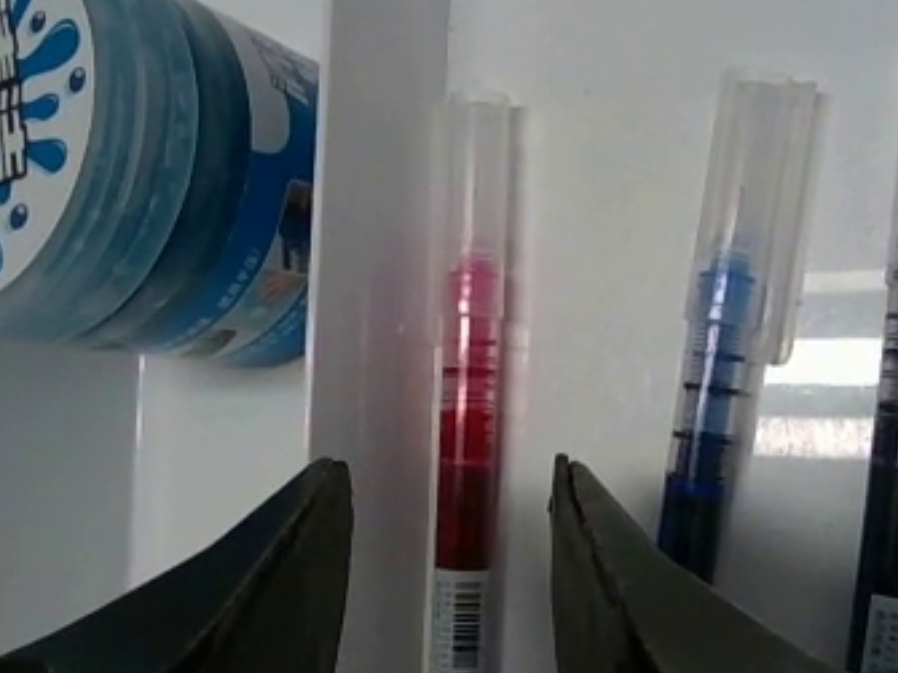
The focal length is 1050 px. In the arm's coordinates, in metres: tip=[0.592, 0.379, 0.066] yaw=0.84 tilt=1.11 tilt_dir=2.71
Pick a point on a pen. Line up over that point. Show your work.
Pen: at (746, 269)
Spot straight below the gripper: (565, 495)
Offset right in the image: about 0.033 m
Offset up in the image: about 0.035 m
Image right, in the arm's axes = (cos(yaw), sin(yaw)) = (cos(0.84), sin(0.84)) = (0.667, 0.745)
Image up, in the arm's axes = (-sin(yaw), cos(yaw)) = (-0.745, 0.667)
Move = offset right * image right + offset up * image up = 0.033 * (0.667, 0.745) + 0.035 * (-0.745, 0.667) = (-0.004, 0.048) m
New position = tip + move = (0.592, 0.379) + (-0.004, 0.048) = (0.588, 0.427) m
Length of the move = sqrt((-0.004)^2 + 0.048^2) = 0.048 m
Lined up before the move (within 0.02 m)? 0.048 >= 0.02, so no
